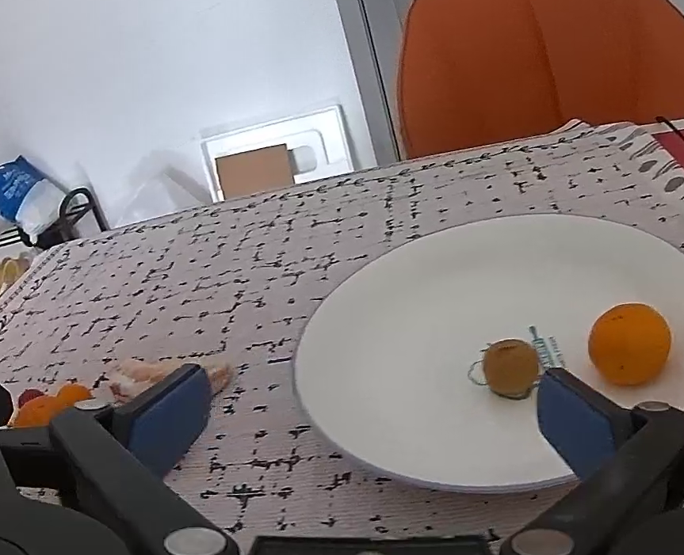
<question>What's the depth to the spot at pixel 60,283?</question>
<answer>55.1cm</answer>
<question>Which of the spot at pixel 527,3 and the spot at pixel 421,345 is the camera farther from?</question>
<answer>The spot at pixel 527,3</answer>
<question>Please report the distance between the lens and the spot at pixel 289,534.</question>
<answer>23.7cm</answer>
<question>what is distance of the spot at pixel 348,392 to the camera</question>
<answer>27.7cm</answer>
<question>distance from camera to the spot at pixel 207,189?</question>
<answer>190.6cm</answer>
